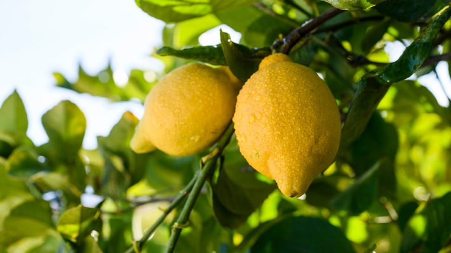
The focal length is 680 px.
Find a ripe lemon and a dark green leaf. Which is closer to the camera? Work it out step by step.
Ripe lemon: at (288, 123), depth ≈ 40.4 cm
Dark green leaf: at (375, 151), depth ≈ 64.5 cm
Comparison: 40.4 < 64.5
Closer: ripe lemon
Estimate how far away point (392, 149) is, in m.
0.65
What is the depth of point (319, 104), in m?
0.41
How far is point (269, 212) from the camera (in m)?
0.73
